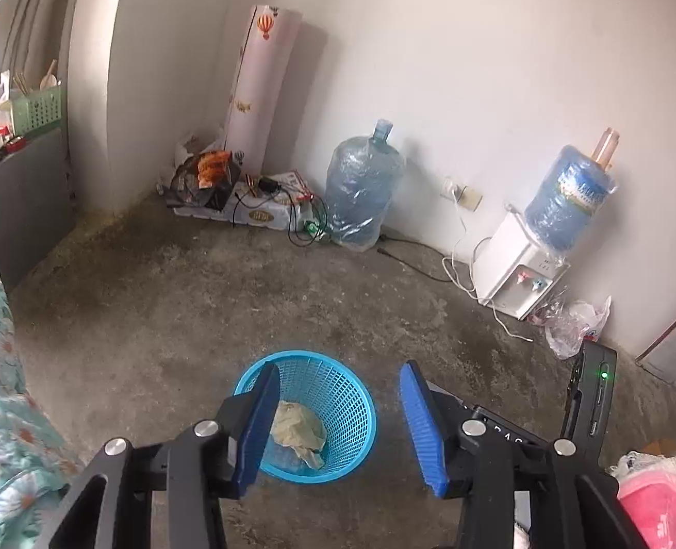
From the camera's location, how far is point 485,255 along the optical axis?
1297 millimetres

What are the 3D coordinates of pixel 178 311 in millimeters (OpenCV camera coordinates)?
(-444, 97, 801)

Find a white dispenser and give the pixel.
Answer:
[521, 278]

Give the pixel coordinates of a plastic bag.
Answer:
[577,325]

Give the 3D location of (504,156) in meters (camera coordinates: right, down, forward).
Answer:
(0.671, -0.488, 1.098)

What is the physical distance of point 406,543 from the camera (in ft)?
1.697

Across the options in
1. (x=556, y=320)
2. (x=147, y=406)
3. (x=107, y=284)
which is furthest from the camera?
(x=556, y=320)

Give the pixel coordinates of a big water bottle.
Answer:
[363,190]

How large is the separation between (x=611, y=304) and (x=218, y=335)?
188.4cm

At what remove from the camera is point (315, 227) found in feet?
3.884

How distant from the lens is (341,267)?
1.137 m

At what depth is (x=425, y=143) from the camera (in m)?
1.161

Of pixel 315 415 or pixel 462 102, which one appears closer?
pixel 315 415

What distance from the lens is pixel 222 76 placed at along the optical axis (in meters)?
1.111

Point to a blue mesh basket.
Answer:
(358, 402)

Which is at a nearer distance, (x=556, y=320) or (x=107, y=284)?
(x=107, y=284)

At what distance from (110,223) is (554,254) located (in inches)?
65.88

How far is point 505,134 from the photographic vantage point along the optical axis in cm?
104.4

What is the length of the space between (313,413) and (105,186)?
103.2 cm

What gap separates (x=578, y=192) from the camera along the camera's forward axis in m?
0.854

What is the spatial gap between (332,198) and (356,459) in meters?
0.925
